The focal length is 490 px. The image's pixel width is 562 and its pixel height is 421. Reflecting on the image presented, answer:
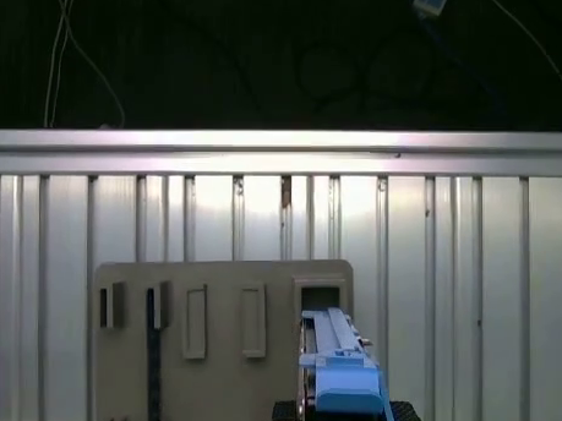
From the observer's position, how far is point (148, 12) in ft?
4.262

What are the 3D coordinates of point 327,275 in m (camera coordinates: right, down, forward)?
(0.038, 0.053, 0.388)

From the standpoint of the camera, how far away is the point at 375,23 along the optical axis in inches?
49.71

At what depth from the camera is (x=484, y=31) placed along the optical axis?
4.105 feet

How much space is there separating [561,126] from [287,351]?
116.7cm

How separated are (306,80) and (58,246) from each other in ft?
3.174

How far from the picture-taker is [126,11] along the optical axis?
4.274 feet

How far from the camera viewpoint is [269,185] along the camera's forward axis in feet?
1.330

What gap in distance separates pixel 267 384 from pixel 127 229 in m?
0.170

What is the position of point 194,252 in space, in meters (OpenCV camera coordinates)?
(-0.071, 0.035, 0.403)

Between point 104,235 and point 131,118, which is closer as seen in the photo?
point 104,235

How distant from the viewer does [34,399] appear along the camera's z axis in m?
0.399

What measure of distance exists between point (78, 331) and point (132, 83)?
39.81 inches

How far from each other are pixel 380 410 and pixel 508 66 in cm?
132.7

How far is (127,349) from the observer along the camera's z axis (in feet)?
1.281

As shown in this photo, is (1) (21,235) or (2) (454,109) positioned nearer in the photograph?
(1) (21,235)

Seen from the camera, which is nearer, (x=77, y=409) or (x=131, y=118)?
(x=77, y=409)

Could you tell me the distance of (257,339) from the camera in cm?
37.9

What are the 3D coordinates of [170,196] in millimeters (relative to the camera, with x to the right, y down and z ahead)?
(-90, -11, 407)

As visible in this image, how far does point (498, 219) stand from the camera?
1.306 ft

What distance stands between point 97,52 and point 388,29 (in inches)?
29.73
